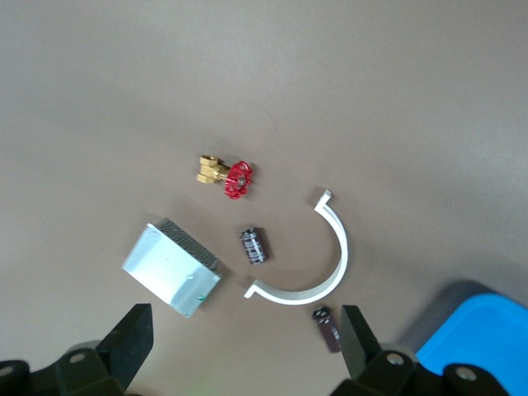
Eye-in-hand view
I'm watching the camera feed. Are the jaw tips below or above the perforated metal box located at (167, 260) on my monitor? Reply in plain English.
The jaw tips appear below the perforated metal box located at (167, 260) in the shot.
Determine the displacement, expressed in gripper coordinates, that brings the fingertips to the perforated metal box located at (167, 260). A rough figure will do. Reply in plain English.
The TCP reaches the perforated metal box located at (167, 260) after a tool-frame translation of 136 mm to the left, 51 mm down and 303 mm forward.
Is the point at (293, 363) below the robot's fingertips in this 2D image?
Yes.
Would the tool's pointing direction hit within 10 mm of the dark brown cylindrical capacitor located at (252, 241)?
No
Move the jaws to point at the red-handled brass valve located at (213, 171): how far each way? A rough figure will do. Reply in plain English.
62 mm to the left and 79 mm up in the end effector's frame.
